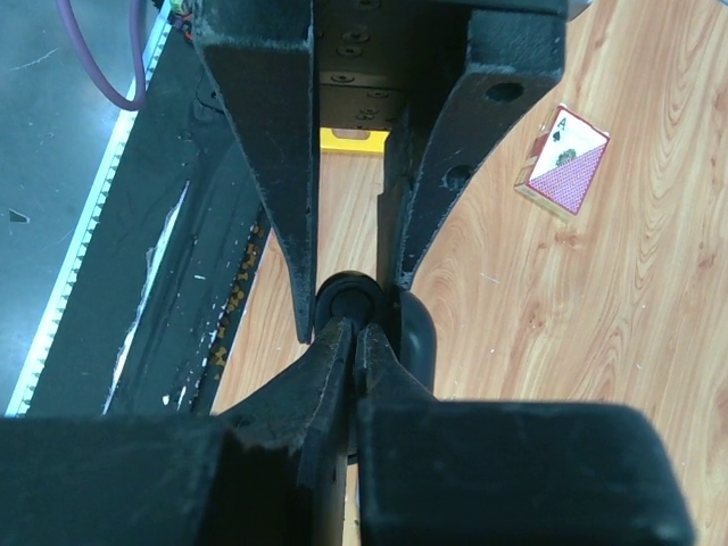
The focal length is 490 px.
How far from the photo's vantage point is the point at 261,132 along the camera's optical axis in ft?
0.359

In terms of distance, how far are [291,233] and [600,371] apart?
0.463m

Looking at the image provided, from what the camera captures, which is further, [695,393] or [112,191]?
[695,393]

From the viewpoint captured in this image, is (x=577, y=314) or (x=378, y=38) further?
(x=577, y=314)

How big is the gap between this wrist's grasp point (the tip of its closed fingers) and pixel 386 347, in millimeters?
30

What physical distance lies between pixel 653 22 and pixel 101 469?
652mm

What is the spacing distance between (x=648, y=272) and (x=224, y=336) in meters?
0.439

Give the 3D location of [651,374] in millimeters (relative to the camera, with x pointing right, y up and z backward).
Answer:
(309, -109, -515)

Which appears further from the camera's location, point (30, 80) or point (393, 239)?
point (30, 80)

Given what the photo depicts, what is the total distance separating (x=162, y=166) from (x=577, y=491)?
16.69 inches

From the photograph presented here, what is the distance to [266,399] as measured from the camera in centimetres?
8.7

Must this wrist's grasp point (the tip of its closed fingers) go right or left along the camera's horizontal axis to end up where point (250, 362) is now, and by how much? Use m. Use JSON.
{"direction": "left", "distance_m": 0.094}

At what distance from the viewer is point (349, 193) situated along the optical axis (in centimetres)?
44.1

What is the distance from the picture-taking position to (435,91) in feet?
0.364

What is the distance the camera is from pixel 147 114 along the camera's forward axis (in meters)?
0.398

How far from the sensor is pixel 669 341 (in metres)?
0.521

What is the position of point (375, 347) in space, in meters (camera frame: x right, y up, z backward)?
(0.003, -0.018, -0.119)

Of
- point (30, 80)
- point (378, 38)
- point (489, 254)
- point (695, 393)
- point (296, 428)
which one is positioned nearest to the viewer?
point (296, 428)

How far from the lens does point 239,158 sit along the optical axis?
1.365 feet

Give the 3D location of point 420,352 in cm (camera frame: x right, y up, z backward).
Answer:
(1.7, -2.3, -14.3)

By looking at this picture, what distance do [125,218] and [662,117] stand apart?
54.6cm

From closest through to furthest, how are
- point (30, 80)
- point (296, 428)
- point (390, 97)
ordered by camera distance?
point (296, 428) < point (390, 97) < point (30, 80)

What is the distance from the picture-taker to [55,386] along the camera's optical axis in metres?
0.385

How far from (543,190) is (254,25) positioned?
0.426 meters

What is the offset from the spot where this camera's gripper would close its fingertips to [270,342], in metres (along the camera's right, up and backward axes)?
(-0.078, -0.043, -0.275)

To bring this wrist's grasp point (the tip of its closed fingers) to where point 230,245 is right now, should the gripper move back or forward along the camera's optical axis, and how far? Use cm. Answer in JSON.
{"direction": "forward", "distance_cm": 26.8}

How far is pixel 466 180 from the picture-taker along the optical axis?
0.425 ft
